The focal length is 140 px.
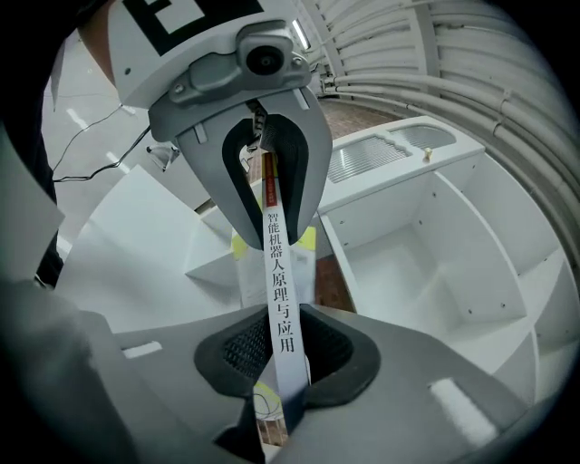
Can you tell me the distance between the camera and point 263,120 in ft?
0.310

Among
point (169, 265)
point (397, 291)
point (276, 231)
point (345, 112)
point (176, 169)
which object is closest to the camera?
point (276, 231)

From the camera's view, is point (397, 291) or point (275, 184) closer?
point (275, 184)

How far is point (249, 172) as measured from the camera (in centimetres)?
138.2

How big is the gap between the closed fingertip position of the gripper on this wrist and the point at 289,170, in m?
0.110

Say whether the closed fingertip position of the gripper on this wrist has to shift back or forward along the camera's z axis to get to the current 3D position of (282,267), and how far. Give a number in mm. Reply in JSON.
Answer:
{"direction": "back", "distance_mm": 29}

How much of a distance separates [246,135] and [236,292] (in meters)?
0.600

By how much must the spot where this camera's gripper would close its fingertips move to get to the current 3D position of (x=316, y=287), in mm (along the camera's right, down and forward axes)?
(114, 158, 405)

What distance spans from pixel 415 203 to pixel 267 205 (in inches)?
17.60

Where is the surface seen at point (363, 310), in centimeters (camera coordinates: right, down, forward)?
(11.2, 11.5, 17.6)

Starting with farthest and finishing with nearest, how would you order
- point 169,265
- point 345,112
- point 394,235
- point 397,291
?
1. point 345,112
2. point 394,235
3. point 169,265
4. point 397,291

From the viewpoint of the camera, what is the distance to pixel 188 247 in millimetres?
470

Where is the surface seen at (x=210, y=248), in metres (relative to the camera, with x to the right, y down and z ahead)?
(-0.357, 0.068, 0.574)

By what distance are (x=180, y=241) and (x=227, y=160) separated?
51.4cm

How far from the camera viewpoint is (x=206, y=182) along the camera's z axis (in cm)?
9.4

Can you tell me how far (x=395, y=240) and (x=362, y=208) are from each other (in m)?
0.240

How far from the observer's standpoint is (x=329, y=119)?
1.440 m

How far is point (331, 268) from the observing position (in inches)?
20.71

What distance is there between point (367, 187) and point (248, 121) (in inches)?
10.51

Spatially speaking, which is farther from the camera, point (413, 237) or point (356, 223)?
point (413, 237)

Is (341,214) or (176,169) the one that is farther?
(176,169)

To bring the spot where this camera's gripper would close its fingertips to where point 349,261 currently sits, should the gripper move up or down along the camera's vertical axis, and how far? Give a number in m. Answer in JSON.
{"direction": "down", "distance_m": 0.044}

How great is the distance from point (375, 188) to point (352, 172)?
3.48 inches

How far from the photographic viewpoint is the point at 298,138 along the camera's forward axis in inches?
3.88

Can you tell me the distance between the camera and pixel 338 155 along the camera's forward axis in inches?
15.25

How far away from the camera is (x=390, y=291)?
349mm

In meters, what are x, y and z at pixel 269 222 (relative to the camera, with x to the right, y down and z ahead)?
(-0.015, -0.009, 0.105)
